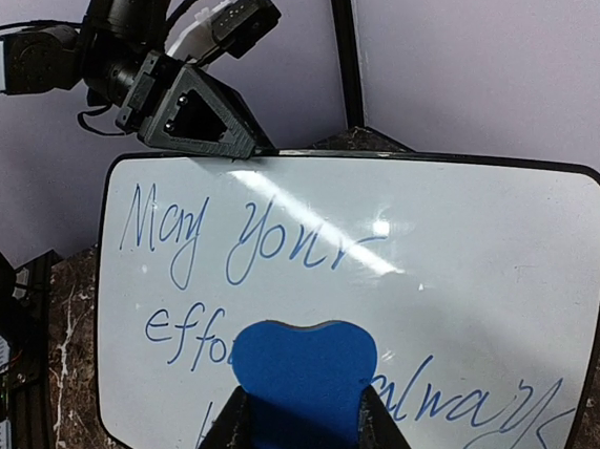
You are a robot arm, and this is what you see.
- I want the depth gap: how far behind the point at (591, 300) is the point at (82, 65)?
A) 1.8 inches
B) 0.9 inches
C) 3.4 inches
- C)
- I want the depth gap: how far behind the point at (200, 46) is the point at (373, 63)?
A) 8.1 inches
B) 32.5 inches
C) 16.3 inches
D) 4.1 inches
- C)
- I want the depth gap: how far behind the eraser at (304, 368) is the point at (265, 46)?
A) 21.4 inches
B) 10.2 inches
- A)
- Give the depth of the point at (337, 81) relative to the camera.
A) 128.3 inches
B) 61.5 inches
C) 14.1 inches
D) 29.5 inches
- D)
- Check: the point at (431, 392) nearer than 3.3 inches to camera?
A) No
B) Yes
- A)
- Can you measure the eraser at (304, 368) to the point at (200, 46)?
A) 17.7 inches
B) 10.1 inches
- B)
- If you measured straight from the point at (373, 63) to the point at (591, 300) with a ruler, what would you get?
A) 24.5 inches
B) 40.6 inches
- A)
